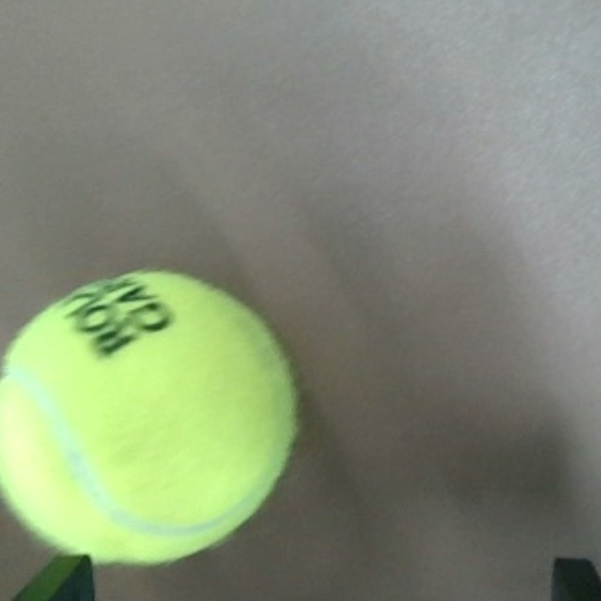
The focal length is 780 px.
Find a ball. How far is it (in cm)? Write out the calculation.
Position in the image: (143, 421)
Endpoints: (139, 272), (139, 561)
Size in the image = 561 − 272 = 289 px
Actual size ≈ 5.9 cm
Distance = focal length × actual size ÷ size in the image = 780 × 5.9 ÷ 289 = 15.9 cm
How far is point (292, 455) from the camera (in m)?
0.213
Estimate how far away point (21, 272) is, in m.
0.214
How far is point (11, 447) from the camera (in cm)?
15.0
